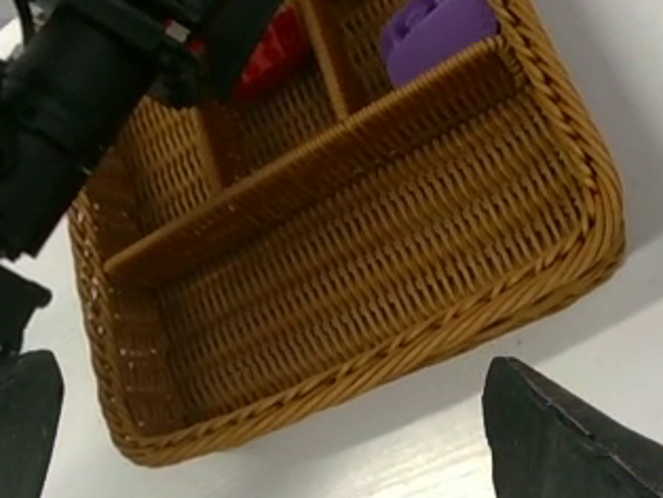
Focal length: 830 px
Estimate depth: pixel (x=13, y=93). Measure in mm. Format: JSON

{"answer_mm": 349}

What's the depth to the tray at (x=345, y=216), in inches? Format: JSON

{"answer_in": 18.8}

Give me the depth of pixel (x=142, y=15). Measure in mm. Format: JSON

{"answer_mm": 369}

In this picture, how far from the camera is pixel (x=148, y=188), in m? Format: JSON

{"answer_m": 0.555}

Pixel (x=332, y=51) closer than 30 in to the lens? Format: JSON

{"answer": true}

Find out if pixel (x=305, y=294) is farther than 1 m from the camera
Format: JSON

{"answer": false}

